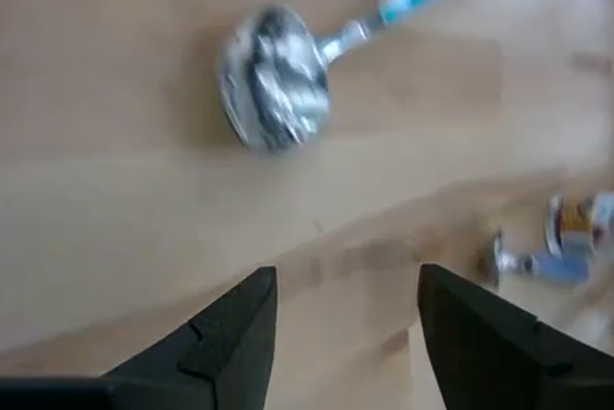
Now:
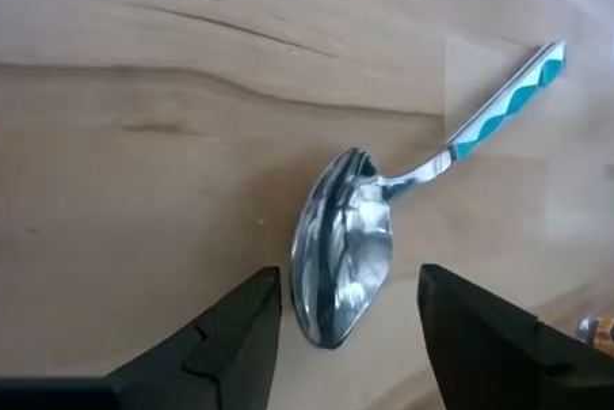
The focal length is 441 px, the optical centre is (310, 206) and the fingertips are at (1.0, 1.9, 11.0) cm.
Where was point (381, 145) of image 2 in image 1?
[314, 13]
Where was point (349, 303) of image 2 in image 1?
[289, 123]
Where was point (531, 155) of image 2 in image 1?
[480, 33]
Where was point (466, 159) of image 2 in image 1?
[400, 29]
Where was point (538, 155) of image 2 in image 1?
[489, 34]
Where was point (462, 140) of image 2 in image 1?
[391, 9]
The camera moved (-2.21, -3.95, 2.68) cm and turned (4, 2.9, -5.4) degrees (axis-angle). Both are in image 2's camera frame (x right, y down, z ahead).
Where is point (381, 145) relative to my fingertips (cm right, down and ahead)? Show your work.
Match in image 1: (314, 13)
Lens distortion: small
With the camera's turn undone = (314, 13) rotated by (-4, -2.9, 5.4) degrees = (308, 49)
Parallax in y = 49 - 145 = -96 px
Pixels from centre = 49 - 206 = -157 px
Depth = (focal length * move down - pixels from centre * move ahead) / parallax = (441 * (-3.95) - (-157) * 2.68) / (-96) = (-1741.95 - (-420.76)) / (-96) = -1321.19 / (-96) = 13.8 cm
Right of the camera = (x - centre x) * depth / focal length = (381 - 310) * 13.8 / 441 = 2.2 cm
Down from the camera = (y - centre y) * depth / focal length = (145 - 206) * 13.8 / 441 = -1.9 cm
From the fingertips = (right, down, depth) - fingertips = (2.2, -1.9, 13.8) - (1.0, 1.9, 11.0) = (1.2, -3.8, 2.8) cm
Would the fingertips close on that exact spot? no
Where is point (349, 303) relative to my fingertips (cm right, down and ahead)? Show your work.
Match in image 1: (289, 123)
Lens distortion: small
With the camera's turn undone = (289, 123) rotated by (-4, -2.9, 5.4) degrees = (273, 152)
Parallax in y = 152 - 303 = -151 px
Pixels from centre = 152 - 206 = -54 px
Depth = (focal length * move down - pixels from centre * move ahead) / parallax = (441 * (-3.95) - (-54) * 2.68) / (-151) = (-1741.95 - (-144.72)) / (-151) = -1597.23 / (-151) = 10.6 cm
Right of the camera = (x - centre x) * depth / focal length = (349 - 310) * 10.6 / 441 = 0.9 cm
Down from the camera = (y - centre y) * depth / focal length = (303 - 206) * 10.6 / 441 = 2.3 cm
From the fingertips = (right, down, depth) - fingertips = (0.9, 2.3, 10.6) - (1.0, 1.9, 11.0) = (-0.1, 0.4, -0.4) cm
Would the fingertips close on that exact spot? yes
